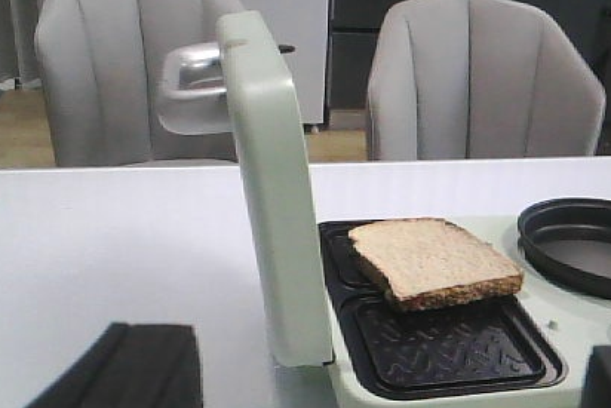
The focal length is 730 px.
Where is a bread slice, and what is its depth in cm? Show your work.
Position in the image: (427, 264)
Edge pixels: (362, 268), (504, 256)
Size in the image = sqrt((504 - 362)**2 + (268 - 256)**2) = 143 px
True size ~ 11.0 cm
Depth = focal length * true size / size in the image = 730 * 11.0 / 143 = 56.2 cm
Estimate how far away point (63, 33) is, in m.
1.48
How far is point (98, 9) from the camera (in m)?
1.57
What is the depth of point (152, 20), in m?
1.64
